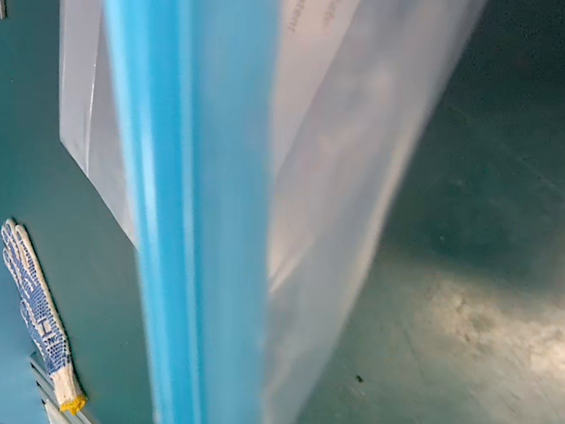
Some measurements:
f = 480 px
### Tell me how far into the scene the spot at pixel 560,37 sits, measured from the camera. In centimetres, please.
12.5 centimetres

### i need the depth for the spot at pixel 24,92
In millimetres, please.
378 millimetres

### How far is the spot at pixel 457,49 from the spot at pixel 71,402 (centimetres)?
52.9 centimetres

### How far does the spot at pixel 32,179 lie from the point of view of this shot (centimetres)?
43.0 centimetres

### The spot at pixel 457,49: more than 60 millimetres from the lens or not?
yes

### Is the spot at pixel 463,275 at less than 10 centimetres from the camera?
no

